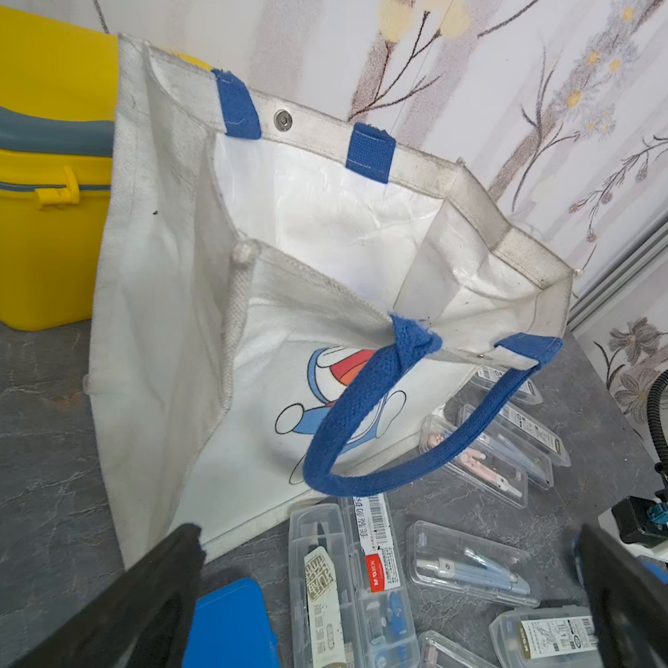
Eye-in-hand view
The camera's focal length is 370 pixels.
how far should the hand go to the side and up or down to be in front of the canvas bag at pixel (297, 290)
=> Shift 30 millimetres left and 44 millimetres up.
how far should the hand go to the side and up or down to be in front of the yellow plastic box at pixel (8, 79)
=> Shift 214 millimetres left and 111 millimetres up.
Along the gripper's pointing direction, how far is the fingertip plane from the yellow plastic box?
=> Approximately 184 millimetres.
